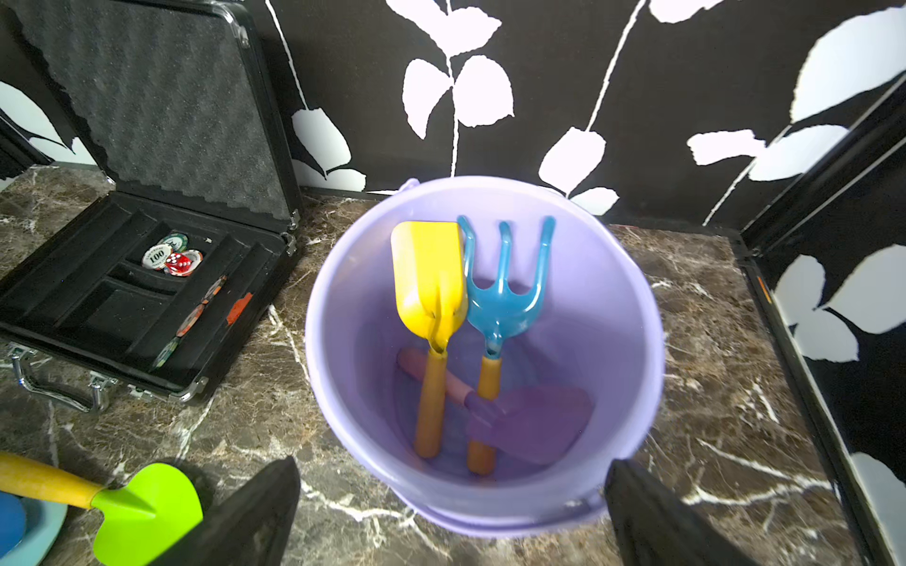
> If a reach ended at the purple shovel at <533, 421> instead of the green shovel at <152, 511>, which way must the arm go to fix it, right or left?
left
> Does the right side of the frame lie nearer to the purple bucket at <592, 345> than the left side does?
yes
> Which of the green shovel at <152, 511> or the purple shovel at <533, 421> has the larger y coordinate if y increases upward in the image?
the purple shovel
